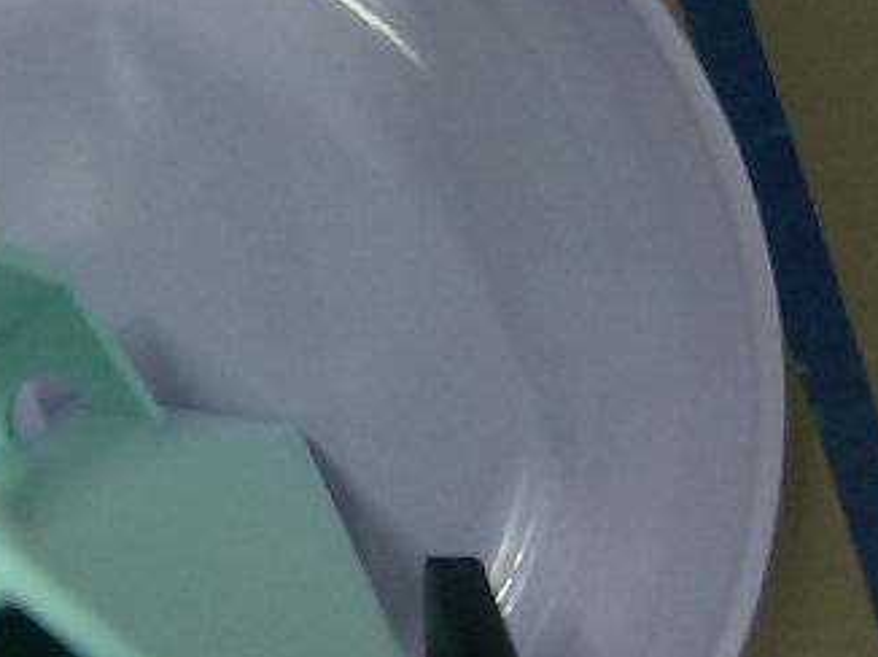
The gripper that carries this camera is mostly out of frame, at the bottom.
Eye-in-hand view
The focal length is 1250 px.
Input: Distance from the jaw tips to the round lavender plate @ (292, 76) along the approach axis?
(A) 3.4 centimetres
(B) 5.5 centimetres
Output: (A)
Input: Please give the horizontal and the vertical move that line up the jaws with the round lavender plate @ (292, 76).
(A) 1.0 centimetres left / 7.1 centimetres up
(B) 1.0 centimetres left / 7.1 centimetres down
Output: (A)
Input: For the fingers to point straight at the pale mint-green faceted cup @ (76, 558), how much horizontal and vertical travel is needed?
(A) 2.8 centimetres right / 3.4 centimetres up
(B) 2.8 centimetres left / 3.4 centimetres down
(C) 2.8 centimetres left / 3.4 centimetres up
(D) 2.8 centimetres right / 3.4 centimetres down
Output: (C)
